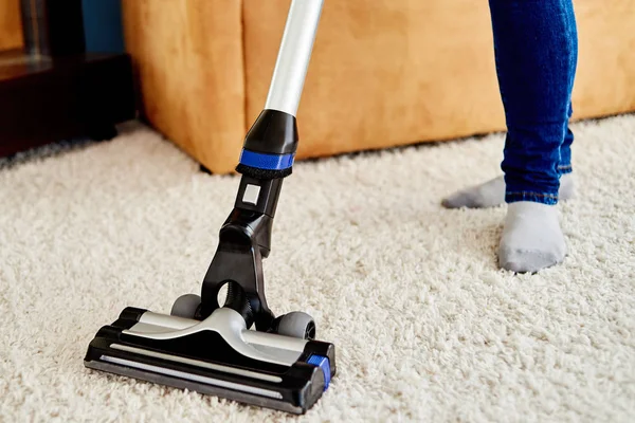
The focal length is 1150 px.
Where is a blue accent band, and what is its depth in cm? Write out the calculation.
Pixel: (267, 160)
Opposite edges: (240, 158), (292, 162)
Size in pixels = √((292 - 240)² + (162 - 158)²) = 52 px
True size ≈ 5.8 cm
Distance = focal length × true size / size in pixels = 1150 × 5.8 / 52 = 128.3 cm
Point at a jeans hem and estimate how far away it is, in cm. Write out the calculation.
Pixel: (531, 197)
Opposite edges: (505, 196), (557, 199)
Size in pixels = √((557 - 505)² + (199 - 196)²) = 52 px
True size ≈ 7.3 cm
Distance = focal length × true size / size in pixels = 1150 × 7.3 / 52 = 161.4 cm
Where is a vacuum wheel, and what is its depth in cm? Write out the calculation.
Pixel: (295, 325)
Opposite edges: (274, 323), (314, 328)
Size in pixels = √((314 - 274)² + (328 - 323)²) = 40 px
True size ≈ 4.5 cm
Distance = focal length × true size / size in pixels = 1150 × 4.5 / 40 = 129.4 cm
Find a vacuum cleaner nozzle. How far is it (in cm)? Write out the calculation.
Pixel: (216, 357)
Opposite edges: (95, 338), (330, 376)
Size in pixels = √((330 - 95)² + (376 - 338)²) = 238 px
True size ≈ 25.8 cm
Distance = focal length × true size / size in pixels = 1150 × 25.8 / 238 = 124.7 cm
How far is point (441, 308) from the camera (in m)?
1.441
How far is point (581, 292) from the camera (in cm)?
147.3
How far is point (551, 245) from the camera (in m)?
1.551
